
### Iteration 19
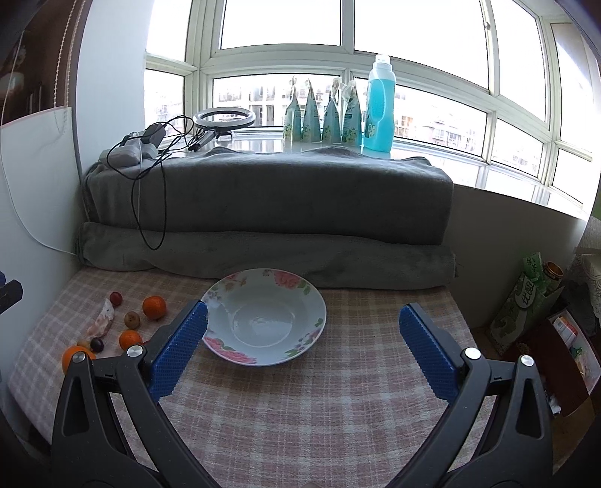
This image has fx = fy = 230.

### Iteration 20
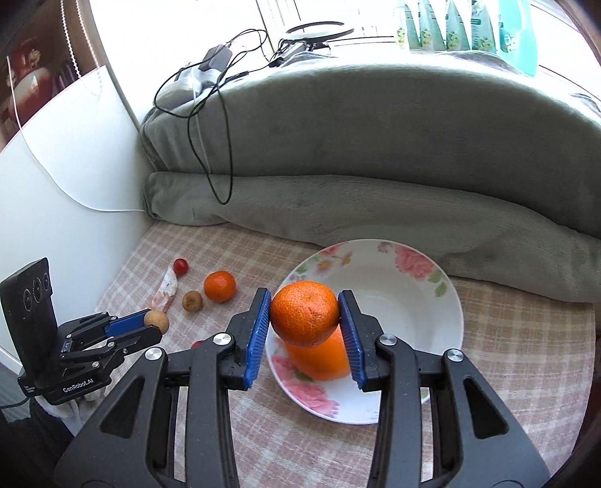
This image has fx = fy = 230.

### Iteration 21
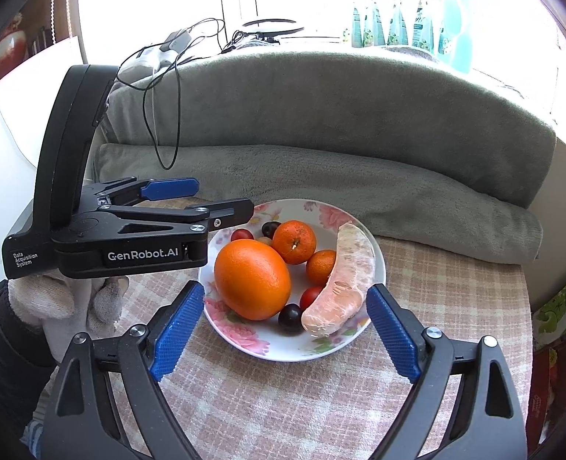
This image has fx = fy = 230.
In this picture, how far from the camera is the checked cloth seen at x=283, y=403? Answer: 15.1 cm.
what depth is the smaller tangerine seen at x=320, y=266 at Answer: 20.1 cm.
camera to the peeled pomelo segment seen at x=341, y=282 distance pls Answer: 17.8 cm.
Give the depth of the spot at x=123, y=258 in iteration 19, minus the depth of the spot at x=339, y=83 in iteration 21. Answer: 18.3 cm.
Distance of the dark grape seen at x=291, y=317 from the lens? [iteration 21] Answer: 18.0 cm.
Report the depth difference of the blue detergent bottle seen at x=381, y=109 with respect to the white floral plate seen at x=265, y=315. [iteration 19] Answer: 22.8 cm.
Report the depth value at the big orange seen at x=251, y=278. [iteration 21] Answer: 16.9 cm.
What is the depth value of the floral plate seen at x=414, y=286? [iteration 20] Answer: 20.5 cm.
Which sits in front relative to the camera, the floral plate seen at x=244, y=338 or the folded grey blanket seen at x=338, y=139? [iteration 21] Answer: The floral plate.
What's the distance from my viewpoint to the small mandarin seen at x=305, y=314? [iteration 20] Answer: 10.4 cm.
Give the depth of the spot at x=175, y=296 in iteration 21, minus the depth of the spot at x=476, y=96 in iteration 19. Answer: -56.7 cm.
